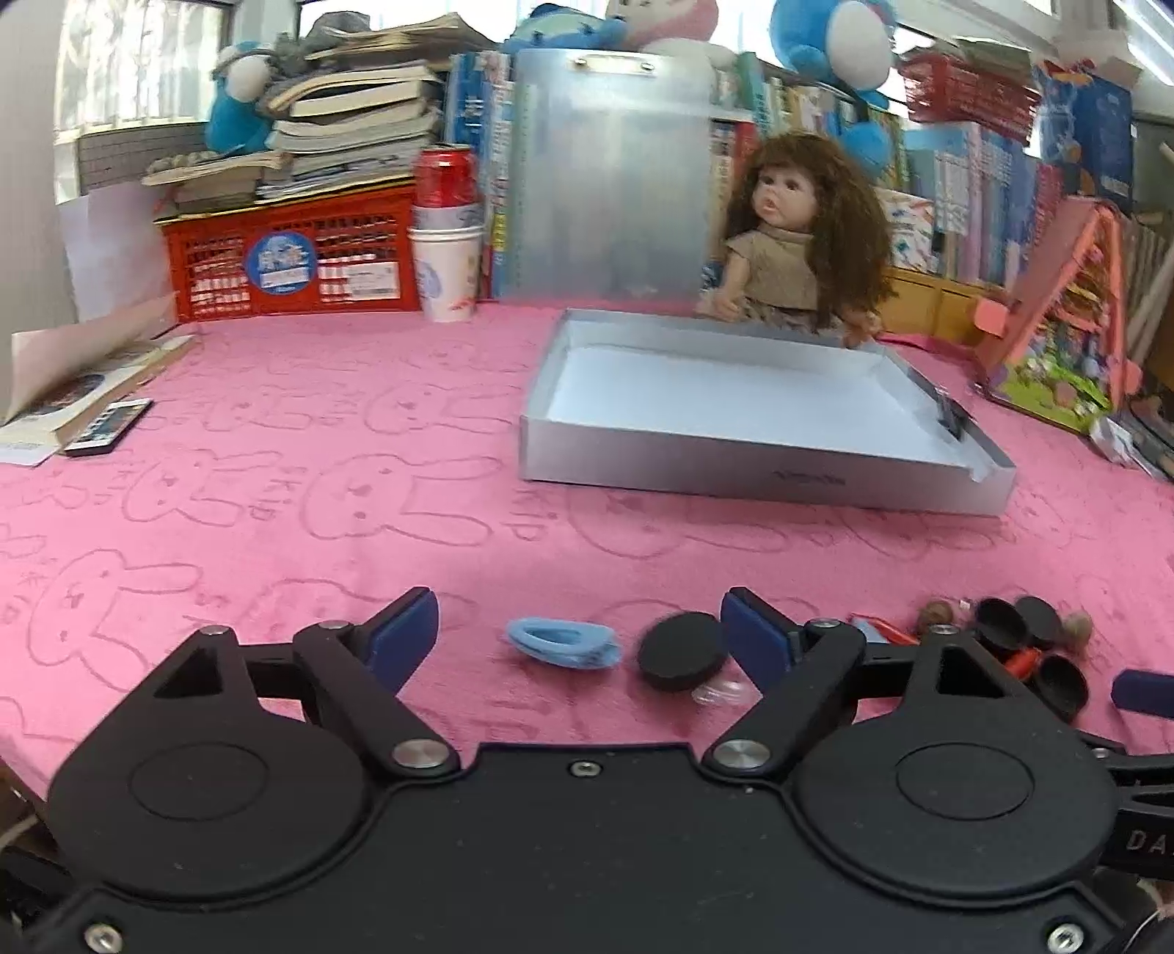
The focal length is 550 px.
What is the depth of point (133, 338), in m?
0.43
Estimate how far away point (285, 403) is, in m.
0.36
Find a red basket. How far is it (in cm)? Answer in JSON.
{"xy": [356, 233], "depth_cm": 54.6}
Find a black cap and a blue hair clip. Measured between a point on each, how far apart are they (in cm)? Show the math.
Black cap: pixel (682, 654), depth ≈ 17.6 cm
Blue hair clip: pixel (564, 643), depth ≈ 18.6 cm
Difference in the image plane ≈ 4.0 cm
Depth difference = 18.6 - 17.6 = 1.0 cm
Total distance = sqrt(difference in the image plane^2 + depth difference^2) = sqrt(4.0^2 + 1.0^2) = 4.1 cm
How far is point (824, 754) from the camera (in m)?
0.06
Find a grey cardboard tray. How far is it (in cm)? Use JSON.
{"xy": [637, 402], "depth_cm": 37.7}
